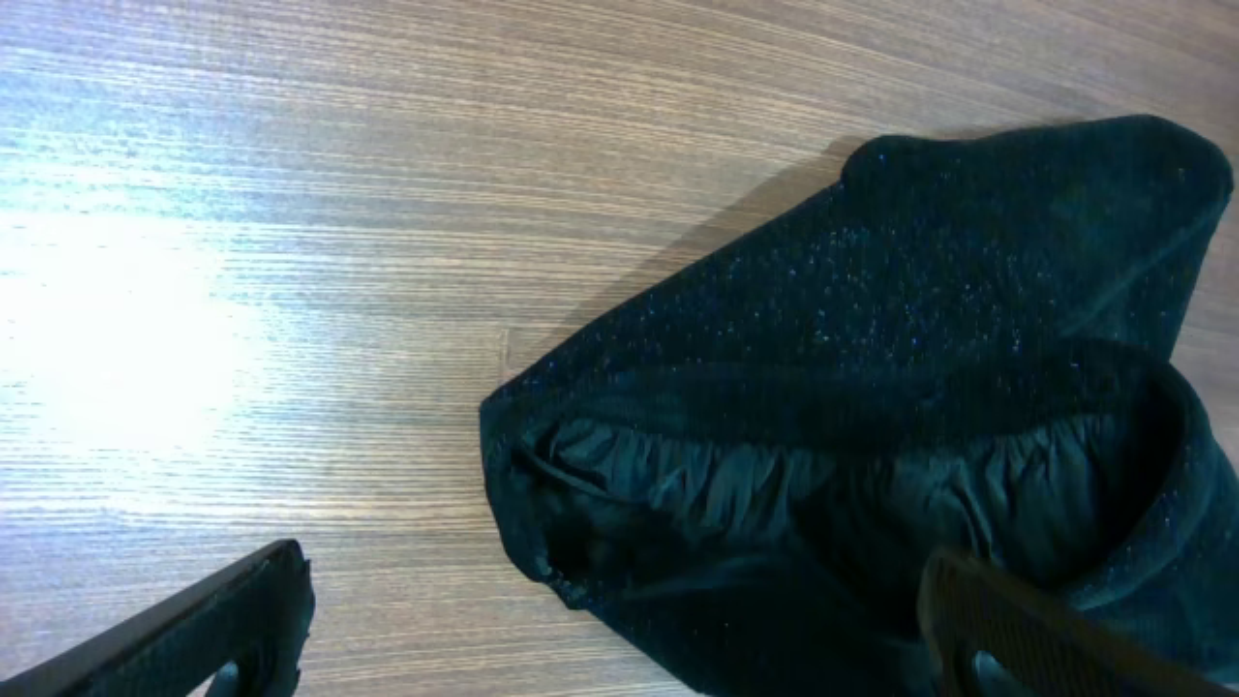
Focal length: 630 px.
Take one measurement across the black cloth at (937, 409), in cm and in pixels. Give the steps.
Physical span ≈ 31.2 cm
Endpoints: (481, 431), (1194, 397)
Span in pixels = sqrt((1194 - 481)^2 + (431 - 397)^2) = 714 px
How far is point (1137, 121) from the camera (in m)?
0.38
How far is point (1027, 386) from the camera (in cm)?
31.6
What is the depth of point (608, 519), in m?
0.31
